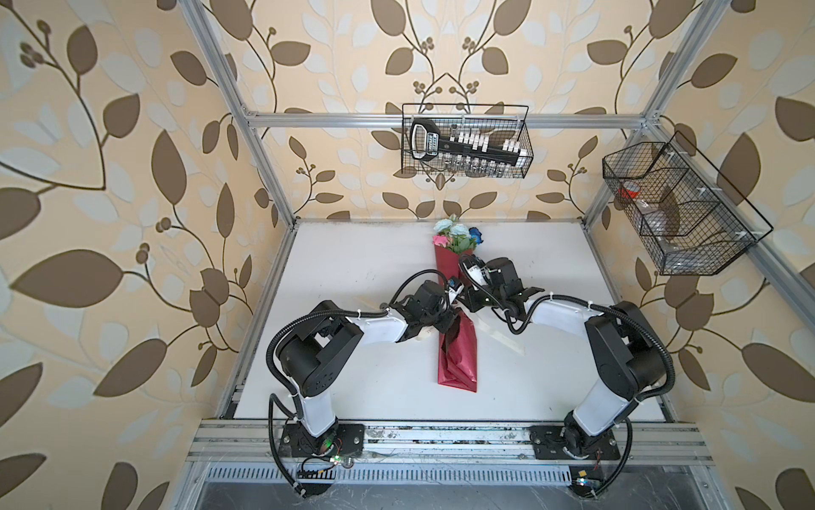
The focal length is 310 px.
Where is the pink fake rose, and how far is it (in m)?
(440, 240), 1.092 m
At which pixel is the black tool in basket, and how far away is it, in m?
(427, 144), 0.879 m
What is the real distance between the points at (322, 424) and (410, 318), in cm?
27.1
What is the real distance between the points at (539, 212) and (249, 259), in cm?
106.4
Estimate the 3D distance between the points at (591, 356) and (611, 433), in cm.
40.4
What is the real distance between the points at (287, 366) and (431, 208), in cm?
85.7
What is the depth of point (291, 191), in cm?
117.4
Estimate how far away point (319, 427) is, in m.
0.622
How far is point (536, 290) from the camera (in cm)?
70.1
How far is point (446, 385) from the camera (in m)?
0.814
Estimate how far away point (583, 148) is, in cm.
102.1
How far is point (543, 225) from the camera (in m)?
1.225
